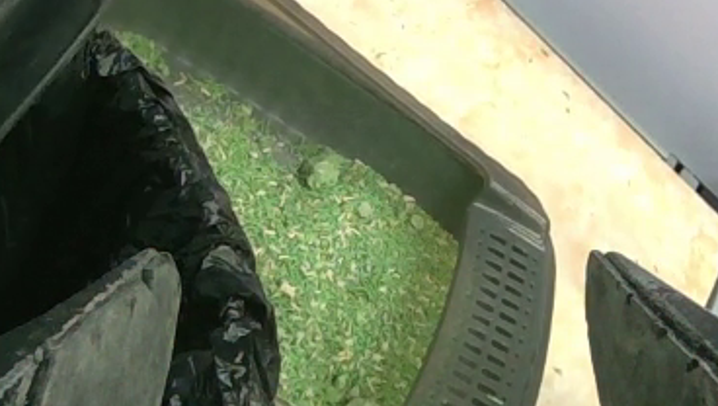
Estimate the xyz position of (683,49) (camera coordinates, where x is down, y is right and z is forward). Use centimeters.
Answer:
(-14.7, 31.3, 79.7)

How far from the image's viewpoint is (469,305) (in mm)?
494

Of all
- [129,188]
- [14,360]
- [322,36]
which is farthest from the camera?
[322,36]

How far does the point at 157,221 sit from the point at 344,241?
1.122ft

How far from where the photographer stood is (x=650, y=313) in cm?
11.3

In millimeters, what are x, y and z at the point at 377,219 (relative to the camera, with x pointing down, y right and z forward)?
(11, 13, 564)

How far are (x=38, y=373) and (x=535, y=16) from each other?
828 mm

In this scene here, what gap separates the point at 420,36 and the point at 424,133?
0.556ft

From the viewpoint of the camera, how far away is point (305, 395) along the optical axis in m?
0.477

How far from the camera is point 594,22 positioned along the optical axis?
832 millimetres

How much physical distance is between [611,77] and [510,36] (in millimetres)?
152

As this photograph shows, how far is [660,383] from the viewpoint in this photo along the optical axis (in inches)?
4.32

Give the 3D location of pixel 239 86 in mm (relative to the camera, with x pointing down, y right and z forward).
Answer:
(-77, -79, 559)

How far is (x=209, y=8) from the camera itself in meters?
0.519

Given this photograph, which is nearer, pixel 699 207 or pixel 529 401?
pixel 529 401

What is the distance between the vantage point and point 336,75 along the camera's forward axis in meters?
0.551

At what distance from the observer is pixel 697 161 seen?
854mm

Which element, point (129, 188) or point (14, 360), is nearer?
point (14, 360)

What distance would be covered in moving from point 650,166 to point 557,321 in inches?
8.92

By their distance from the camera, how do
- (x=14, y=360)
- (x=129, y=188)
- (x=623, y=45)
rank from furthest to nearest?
(x=623, y=45)
(x=129, y=188)
(x=14, y=360)

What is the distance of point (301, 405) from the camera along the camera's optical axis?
1.551 ft

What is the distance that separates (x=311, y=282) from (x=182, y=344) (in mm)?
345

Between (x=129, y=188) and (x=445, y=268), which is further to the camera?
(x=445, y=268)
